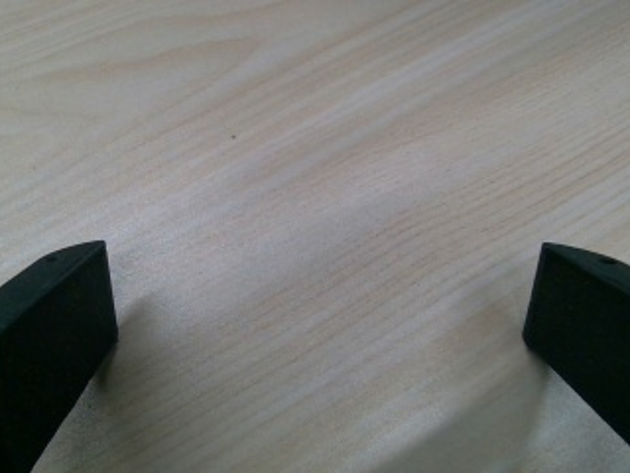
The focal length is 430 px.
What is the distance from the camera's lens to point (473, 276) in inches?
6.54

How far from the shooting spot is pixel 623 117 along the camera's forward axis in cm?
20.6

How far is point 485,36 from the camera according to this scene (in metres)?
0.222

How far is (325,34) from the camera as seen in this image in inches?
8.39

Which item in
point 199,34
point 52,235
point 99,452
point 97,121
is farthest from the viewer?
point 199,34

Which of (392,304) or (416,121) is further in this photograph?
(416,121)

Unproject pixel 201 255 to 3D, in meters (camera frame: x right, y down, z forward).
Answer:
(-0.043, 0.007, 0.160)

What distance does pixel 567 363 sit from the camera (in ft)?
0.364

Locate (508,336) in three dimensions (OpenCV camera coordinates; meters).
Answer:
(0.069, 0.035, 0.158)

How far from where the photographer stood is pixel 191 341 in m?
0.146

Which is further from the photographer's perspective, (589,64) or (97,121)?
(589,64)

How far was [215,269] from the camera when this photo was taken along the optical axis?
6.22 inches

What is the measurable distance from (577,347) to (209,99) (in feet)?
0.539

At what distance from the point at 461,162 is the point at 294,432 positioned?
0.418ft

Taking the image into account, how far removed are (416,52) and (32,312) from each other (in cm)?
20.1

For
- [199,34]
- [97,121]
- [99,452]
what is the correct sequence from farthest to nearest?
[199,34], [97,121], [99,452]

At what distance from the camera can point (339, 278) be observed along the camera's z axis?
0.161 metres

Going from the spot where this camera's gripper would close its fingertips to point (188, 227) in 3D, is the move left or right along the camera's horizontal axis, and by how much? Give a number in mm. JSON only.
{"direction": "left", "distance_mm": 50}

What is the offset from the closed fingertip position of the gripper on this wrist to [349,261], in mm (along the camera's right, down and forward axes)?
(13, 2, 50)

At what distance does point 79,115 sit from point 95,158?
2.6 centimetres

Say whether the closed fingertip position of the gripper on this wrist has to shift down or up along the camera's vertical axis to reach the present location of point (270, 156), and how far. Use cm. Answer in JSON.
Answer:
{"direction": "up", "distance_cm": 4.1}

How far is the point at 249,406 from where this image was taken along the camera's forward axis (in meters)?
0.139

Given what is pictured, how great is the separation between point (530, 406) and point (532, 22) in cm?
18.9

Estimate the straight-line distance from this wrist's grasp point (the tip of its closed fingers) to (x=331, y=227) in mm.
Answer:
57

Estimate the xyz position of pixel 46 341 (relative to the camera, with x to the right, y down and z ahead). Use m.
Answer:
(-0.052, 0.020, 0.078)

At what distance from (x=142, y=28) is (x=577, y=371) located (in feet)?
0.737
